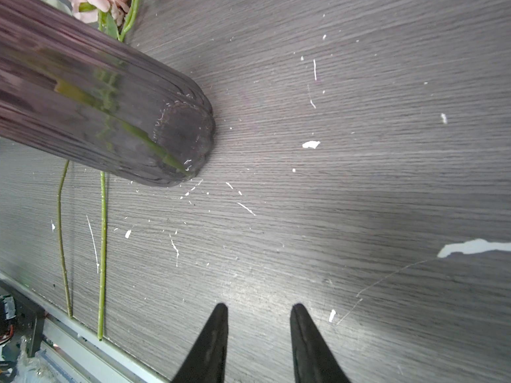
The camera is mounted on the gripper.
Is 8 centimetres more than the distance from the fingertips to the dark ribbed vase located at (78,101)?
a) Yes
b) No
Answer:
b)
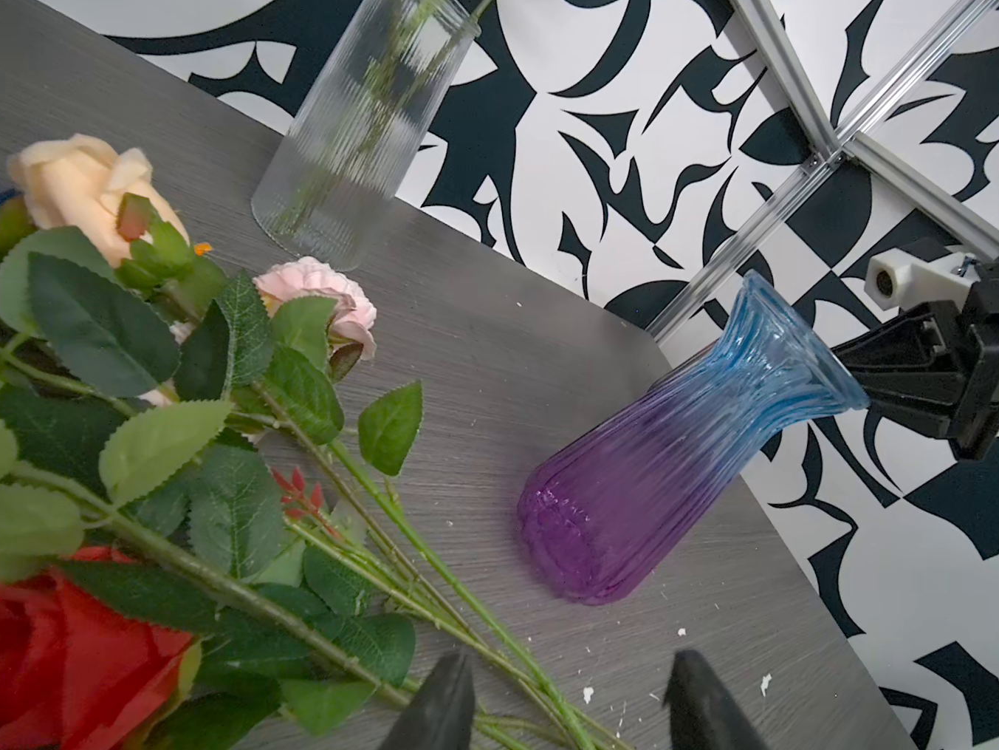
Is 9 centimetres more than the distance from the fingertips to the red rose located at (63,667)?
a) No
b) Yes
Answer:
a)
